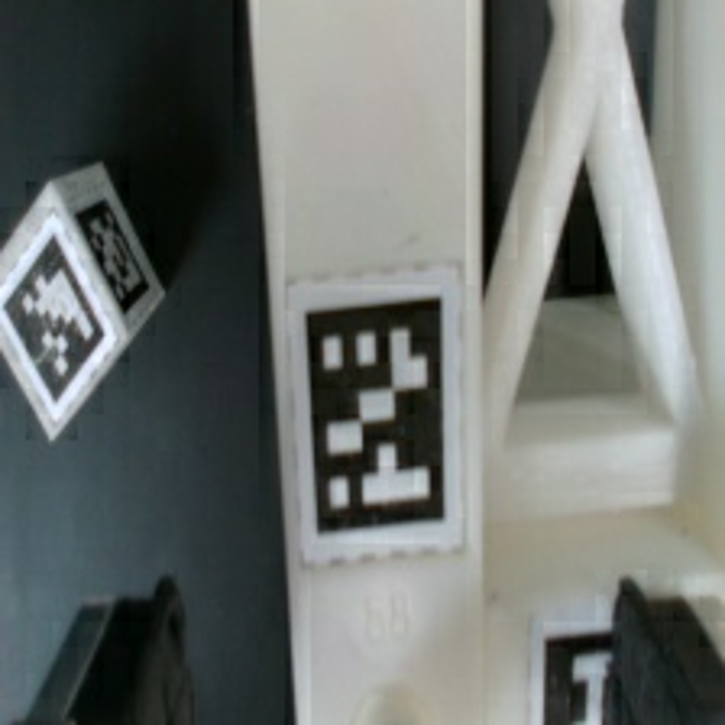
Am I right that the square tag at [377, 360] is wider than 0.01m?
Yes
